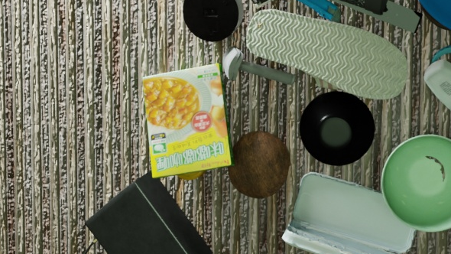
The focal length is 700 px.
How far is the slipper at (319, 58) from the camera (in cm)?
112.3
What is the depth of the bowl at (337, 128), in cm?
112.8
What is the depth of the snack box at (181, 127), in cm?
114.0
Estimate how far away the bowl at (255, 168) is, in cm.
115.4
